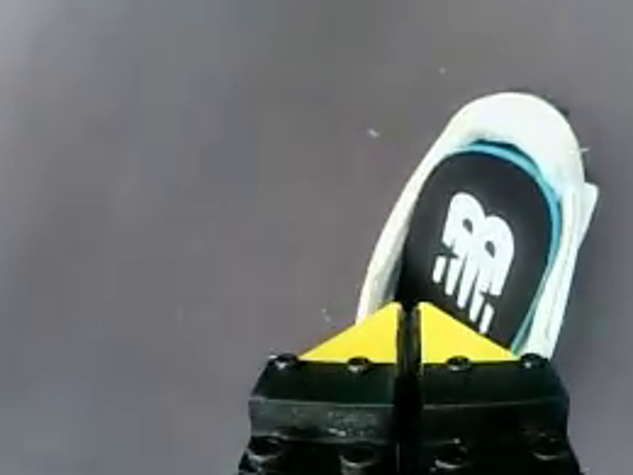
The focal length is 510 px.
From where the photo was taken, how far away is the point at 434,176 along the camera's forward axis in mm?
192

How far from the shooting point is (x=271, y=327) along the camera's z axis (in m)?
0.31

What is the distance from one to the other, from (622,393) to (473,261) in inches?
5.59

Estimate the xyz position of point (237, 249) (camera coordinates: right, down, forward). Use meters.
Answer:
(-0.050, 0.009, 0.321)

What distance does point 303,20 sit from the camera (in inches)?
12.24

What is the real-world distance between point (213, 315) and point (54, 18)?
1.002 ft

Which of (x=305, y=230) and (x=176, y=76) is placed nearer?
(x=305, y=230)

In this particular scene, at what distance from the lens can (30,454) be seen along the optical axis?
0.39 m

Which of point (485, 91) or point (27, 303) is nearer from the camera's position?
point (485, 91)

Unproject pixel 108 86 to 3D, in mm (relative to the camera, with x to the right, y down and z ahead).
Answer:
(-166, -107, 366)

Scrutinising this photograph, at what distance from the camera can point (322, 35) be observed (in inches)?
12.04

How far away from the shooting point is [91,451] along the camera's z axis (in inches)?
14.36

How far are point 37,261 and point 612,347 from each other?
41.7cm

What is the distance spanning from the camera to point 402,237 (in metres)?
0.21

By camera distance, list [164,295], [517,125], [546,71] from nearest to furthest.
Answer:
[517,125]
[546,71]
[164,295]

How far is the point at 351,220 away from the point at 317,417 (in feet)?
0.73

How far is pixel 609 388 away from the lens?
9.64 inches

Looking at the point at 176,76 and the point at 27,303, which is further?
the point at 27,303

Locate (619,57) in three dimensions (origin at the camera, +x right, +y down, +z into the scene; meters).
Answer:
(0.173, -0.098, 0.243)

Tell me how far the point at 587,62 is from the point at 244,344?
0.27 metres

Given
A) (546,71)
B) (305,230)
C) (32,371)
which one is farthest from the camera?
(32,371)

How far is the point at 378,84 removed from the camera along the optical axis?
0.960 feet

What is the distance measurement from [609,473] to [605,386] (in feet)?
0.19
